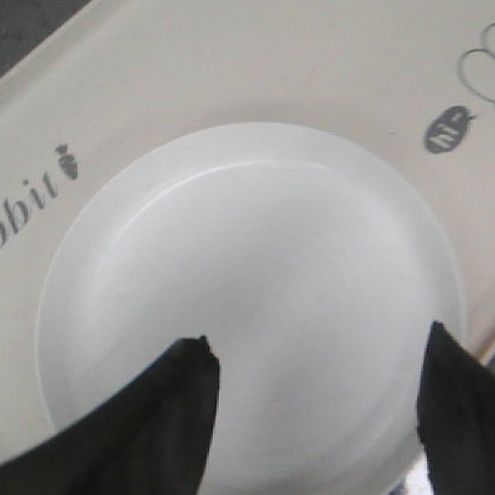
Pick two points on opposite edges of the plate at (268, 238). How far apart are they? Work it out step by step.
Physical size ≈ 17.9 cm
Edge pixels: (100, 190), (411, 461)
Size in pixels = sqrt((411 - 100)^2 + (461 - 190)^2) = 413 px
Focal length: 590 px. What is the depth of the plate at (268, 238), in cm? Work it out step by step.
Distance from the camera = focal length * physical size / size in pixels = 590 * 17.9 / 413 = 25.6 cm
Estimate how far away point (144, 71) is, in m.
0.310
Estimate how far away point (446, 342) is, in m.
0.116
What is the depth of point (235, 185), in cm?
28.8
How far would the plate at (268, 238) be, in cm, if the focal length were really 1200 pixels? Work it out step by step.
Distance from the camera = focal length * physical size / size in pixels = 1200 * 17.9 / 413 = 52.0 cm
